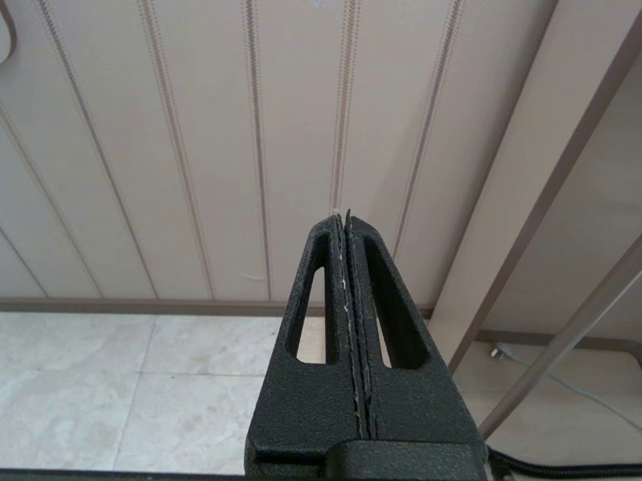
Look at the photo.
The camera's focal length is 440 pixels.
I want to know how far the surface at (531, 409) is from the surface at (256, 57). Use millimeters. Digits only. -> 876
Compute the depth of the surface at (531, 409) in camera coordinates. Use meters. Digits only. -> 0.934
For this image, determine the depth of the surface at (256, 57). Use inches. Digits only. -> 23.6
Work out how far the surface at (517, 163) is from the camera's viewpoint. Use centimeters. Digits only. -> 62.9
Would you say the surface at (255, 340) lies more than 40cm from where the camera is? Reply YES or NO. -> YES
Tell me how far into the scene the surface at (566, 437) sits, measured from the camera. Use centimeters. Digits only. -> 89.6
